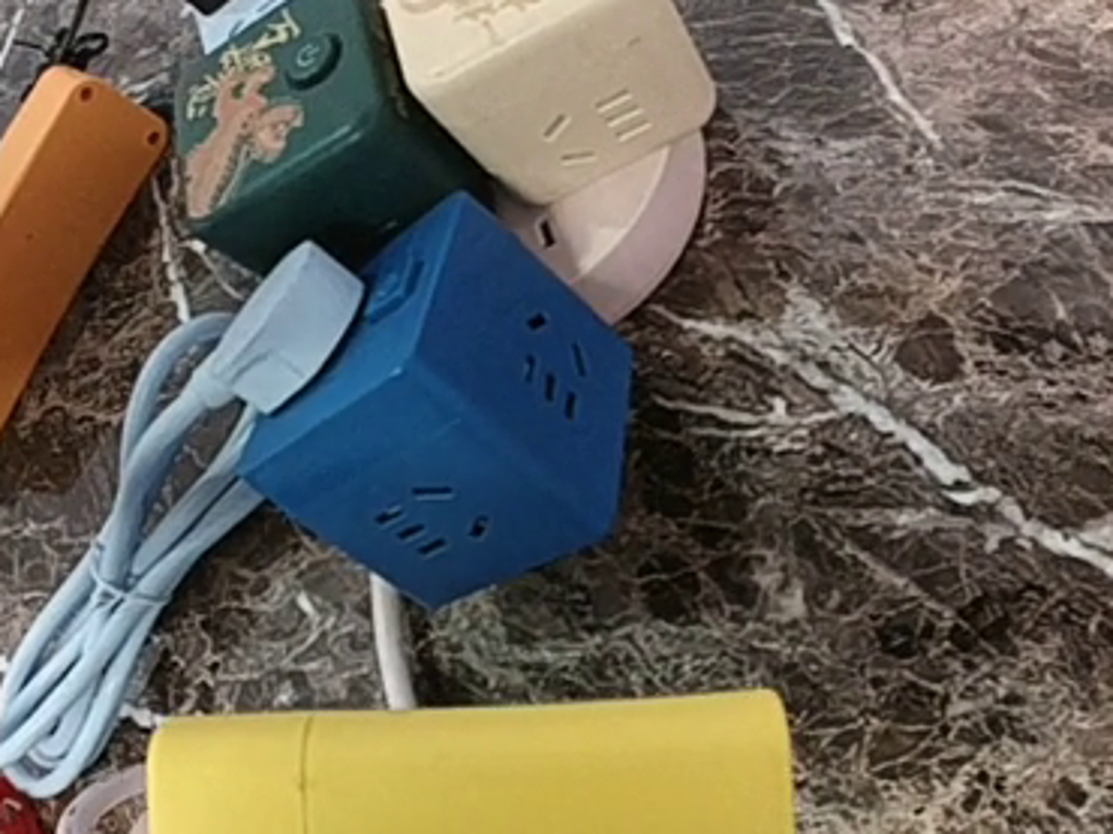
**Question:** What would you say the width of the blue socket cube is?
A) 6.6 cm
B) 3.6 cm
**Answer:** A

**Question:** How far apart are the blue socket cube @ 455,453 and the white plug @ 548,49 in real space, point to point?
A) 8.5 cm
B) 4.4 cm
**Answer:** A

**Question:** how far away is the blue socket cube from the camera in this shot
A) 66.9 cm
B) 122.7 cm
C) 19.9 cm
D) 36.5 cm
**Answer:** C

